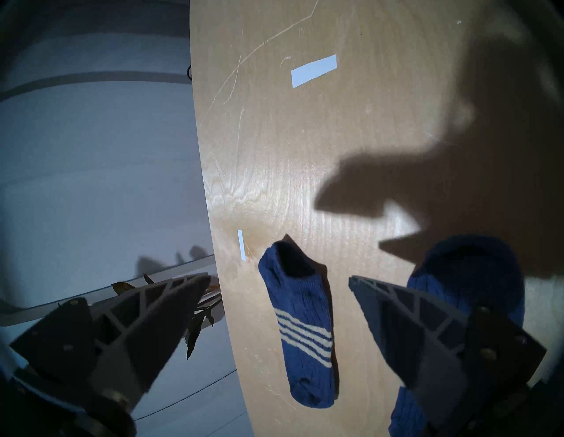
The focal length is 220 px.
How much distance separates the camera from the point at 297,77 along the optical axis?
16.4 cm

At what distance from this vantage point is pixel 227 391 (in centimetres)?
184.3

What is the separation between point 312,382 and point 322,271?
0.482ft

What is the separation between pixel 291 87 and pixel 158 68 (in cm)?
177.4

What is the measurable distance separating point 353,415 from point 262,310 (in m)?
0.166

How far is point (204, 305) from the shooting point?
1468 millimetres

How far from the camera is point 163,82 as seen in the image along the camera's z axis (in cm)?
126.9

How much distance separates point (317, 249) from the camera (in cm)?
18.8

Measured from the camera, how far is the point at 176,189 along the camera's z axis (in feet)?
5.167

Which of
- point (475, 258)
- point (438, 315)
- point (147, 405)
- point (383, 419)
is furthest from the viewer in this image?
point (147, 405)

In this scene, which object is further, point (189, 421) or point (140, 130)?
point (189, 421)

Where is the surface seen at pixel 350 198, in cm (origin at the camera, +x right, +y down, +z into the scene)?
(5.2, -1.4, 15.3)

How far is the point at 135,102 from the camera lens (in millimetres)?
1181

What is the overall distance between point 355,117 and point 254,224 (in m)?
0.163

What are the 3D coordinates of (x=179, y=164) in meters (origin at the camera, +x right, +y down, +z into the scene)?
(-0.741, -0.397, 1.561)

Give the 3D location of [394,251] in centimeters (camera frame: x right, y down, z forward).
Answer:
(7.6, 2.2, 13.6)

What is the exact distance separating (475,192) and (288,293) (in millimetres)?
164

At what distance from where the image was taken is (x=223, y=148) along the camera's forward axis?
0.907 ft

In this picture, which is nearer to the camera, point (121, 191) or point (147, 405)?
point (121, 191)

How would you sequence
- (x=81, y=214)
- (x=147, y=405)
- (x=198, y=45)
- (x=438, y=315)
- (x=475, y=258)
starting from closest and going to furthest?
(x=438, y=315) < (x=475, y=258) < (x=198, y=45) < (x=81, y=214) < (x=147, y=405)

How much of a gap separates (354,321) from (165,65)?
1931mm

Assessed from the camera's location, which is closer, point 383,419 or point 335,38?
point 335,38

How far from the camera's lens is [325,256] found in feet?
0.601
